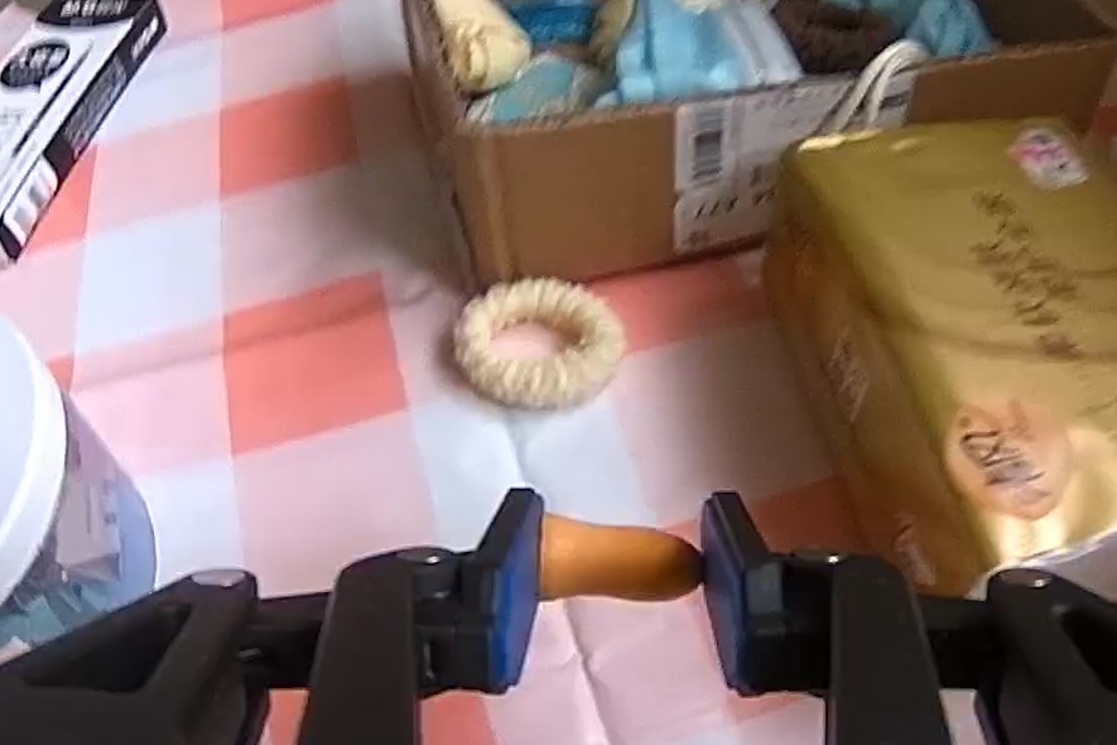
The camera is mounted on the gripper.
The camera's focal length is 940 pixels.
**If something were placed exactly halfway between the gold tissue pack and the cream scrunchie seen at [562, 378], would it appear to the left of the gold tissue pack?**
Yes

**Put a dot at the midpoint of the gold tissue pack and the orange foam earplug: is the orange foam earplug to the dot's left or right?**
Left

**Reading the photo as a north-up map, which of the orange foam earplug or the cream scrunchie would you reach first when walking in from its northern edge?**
The cream scrunchie

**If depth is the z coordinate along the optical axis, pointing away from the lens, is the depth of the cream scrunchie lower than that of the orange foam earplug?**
No

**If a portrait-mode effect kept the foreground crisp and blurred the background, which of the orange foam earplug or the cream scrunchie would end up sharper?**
The orange foam earplug

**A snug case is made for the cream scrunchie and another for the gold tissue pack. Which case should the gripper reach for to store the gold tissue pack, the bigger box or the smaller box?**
The bigger box

